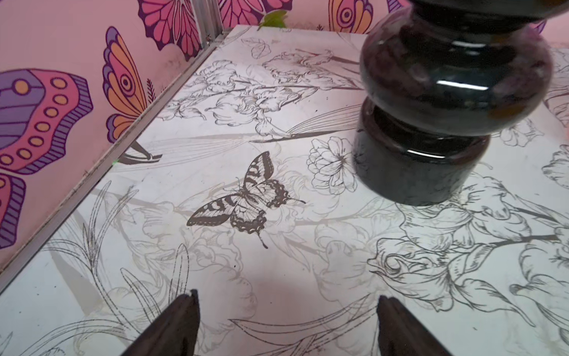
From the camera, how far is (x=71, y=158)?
0.28 meters

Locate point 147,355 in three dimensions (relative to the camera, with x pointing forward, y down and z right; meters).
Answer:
(0.067, 0.042, -0.035)

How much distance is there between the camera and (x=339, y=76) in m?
0.31

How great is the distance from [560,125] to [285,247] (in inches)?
11.24

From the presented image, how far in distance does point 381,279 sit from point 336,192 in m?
0.07

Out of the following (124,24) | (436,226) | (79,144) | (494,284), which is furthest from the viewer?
(124,24)

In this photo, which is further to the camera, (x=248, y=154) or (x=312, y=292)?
(x=248, y=154)

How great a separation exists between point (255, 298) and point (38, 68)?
277 mm

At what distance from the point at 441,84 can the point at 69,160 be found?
349mm

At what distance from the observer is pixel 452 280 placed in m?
0.16

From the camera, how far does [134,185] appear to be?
228 millimetres

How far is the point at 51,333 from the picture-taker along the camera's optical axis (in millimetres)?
162

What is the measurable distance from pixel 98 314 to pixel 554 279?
11.27 inches

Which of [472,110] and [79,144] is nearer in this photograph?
[472,110]

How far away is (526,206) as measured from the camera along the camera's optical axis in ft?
0.63

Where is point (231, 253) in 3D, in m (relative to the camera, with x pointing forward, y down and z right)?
(0.185, 0.049, -0.038)

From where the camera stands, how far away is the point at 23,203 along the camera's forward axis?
0.24 meters

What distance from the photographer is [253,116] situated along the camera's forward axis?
0.905ft

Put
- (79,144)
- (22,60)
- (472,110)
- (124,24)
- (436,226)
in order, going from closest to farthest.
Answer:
(472,110) → (436,226) → (22,60) → (79,144) → (124,24)

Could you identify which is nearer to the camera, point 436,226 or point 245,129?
point 436,226

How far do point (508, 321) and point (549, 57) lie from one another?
0.453 feet

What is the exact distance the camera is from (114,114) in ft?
1.07

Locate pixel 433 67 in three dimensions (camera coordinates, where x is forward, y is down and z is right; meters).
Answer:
(0.130, -0.054, 0.078)
